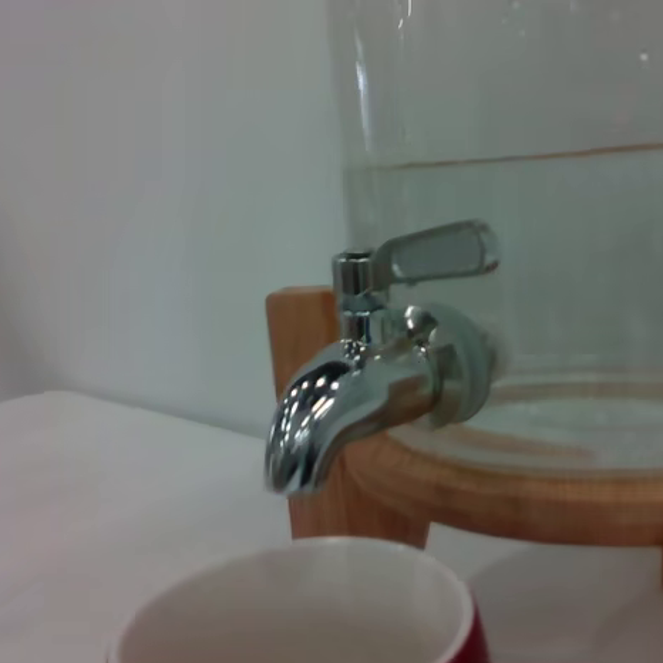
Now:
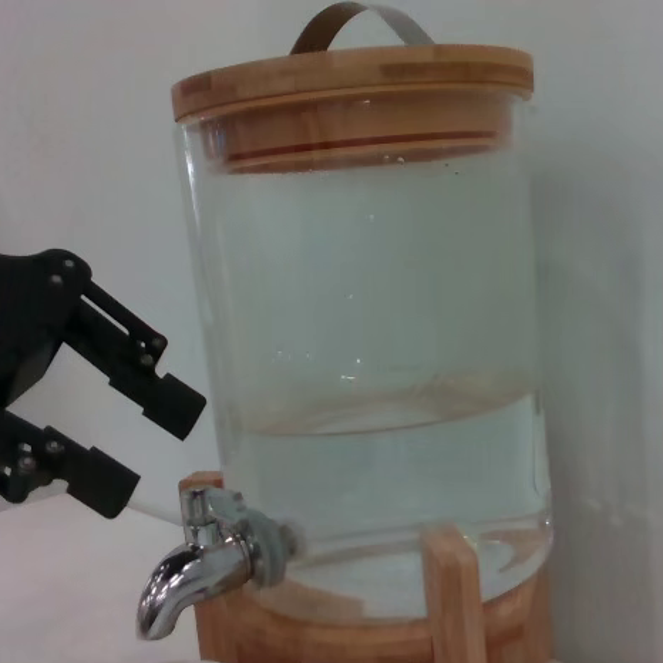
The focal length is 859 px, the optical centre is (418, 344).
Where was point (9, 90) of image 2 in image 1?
out of view
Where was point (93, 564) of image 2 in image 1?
[89, 461]
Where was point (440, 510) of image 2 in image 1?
out of view
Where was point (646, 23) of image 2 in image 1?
out of view
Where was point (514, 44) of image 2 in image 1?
out of view
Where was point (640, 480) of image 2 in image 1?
out of view
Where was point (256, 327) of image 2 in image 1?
out of view
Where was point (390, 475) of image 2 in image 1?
out of view
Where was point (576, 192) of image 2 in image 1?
out of view
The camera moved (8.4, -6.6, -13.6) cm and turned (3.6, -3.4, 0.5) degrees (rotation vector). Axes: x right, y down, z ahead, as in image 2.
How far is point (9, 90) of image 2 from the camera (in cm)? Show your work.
Same point in image 1: out of view, so can't triangulate
Depth ~ 85.9 cm
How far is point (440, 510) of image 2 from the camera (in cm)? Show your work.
Same point in image 1: out of view, so can't triangulate
Depth ~ 34.4 cm
